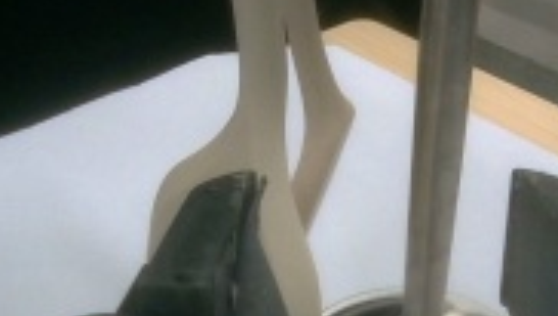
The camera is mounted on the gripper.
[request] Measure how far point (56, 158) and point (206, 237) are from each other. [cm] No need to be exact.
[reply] Around 47 cm.
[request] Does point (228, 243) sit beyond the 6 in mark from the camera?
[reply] no
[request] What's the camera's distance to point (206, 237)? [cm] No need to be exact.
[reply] That's 8 cm.
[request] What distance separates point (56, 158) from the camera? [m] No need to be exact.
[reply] Point (56, 158) sits about 0.53 m away.
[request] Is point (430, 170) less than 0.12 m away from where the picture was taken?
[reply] no
